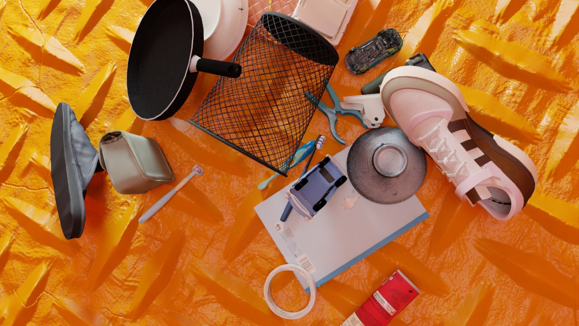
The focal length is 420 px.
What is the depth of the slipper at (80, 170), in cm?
78.0
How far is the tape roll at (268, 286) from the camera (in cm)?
71.9
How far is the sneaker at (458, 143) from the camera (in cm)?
63.8
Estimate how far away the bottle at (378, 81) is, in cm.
73.1
